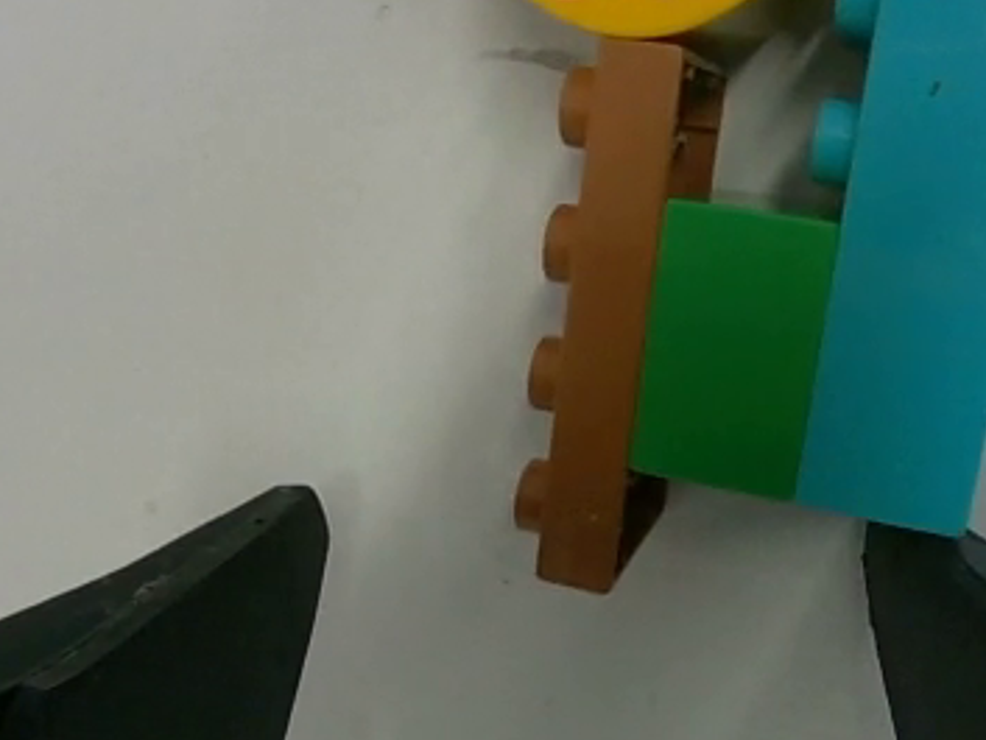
With the gripper at the image centre, which of its sides is less likely to bump the green brick located at (744,277), left or right?

left

If an object at the centre and the green brick located at (744,277) were listed from right to left, would the green brick located at (744,277) be listed before or after the centre object?

before

